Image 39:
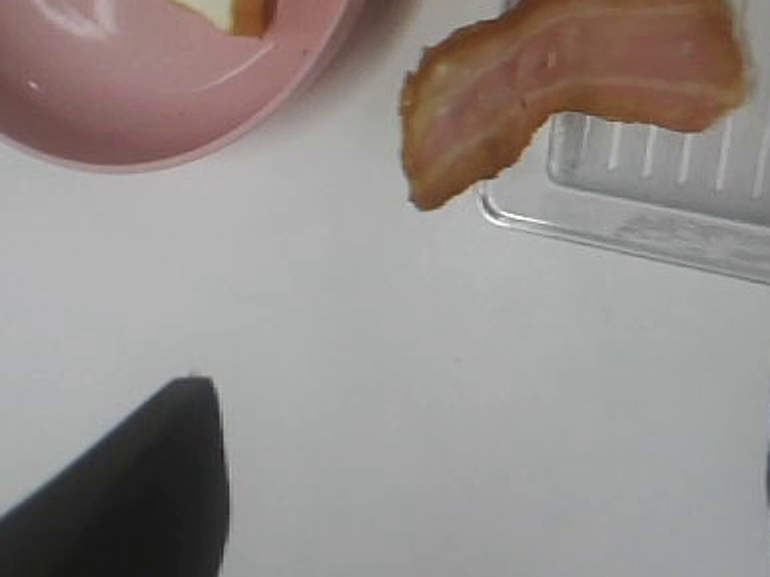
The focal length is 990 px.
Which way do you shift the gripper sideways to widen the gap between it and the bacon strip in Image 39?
Left

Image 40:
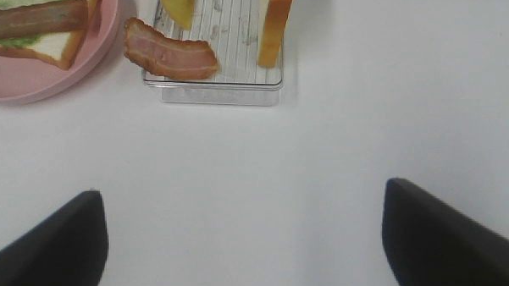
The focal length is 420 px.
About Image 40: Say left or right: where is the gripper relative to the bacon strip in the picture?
Right

